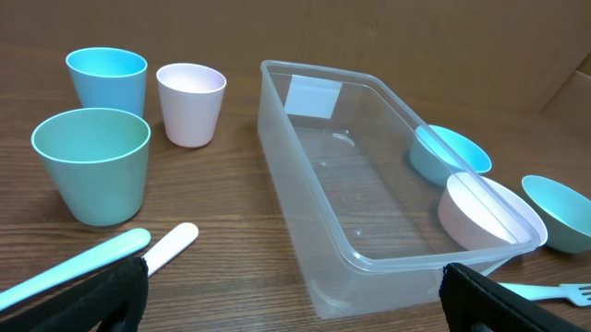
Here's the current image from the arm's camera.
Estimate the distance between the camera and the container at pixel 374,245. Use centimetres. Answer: approx. 32.7 cm
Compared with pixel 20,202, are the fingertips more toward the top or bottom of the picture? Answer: bottom
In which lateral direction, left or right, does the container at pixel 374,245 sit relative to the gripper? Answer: right
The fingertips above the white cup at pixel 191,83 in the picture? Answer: no
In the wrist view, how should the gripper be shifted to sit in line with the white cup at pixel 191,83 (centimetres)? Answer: 13.1 cm left, 0.2 cm up
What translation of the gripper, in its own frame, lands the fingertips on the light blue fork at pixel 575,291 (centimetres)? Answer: 31.9 cm right, 20.6 cm down, 17.3 cm forward
